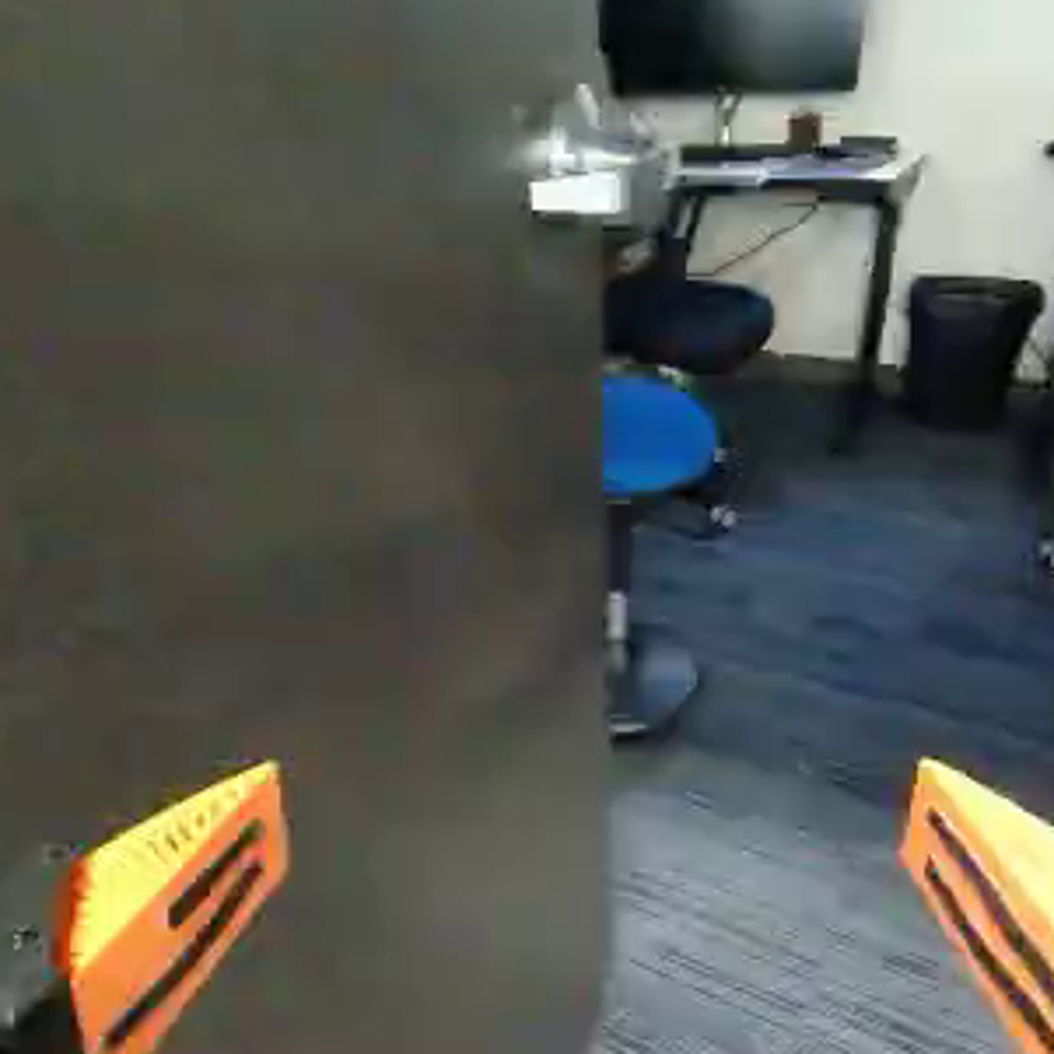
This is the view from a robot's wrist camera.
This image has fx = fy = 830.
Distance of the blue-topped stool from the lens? about 4.2 feet
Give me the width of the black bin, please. about 1.1 feet
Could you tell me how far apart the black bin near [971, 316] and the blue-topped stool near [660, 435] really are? about 5.5 feet
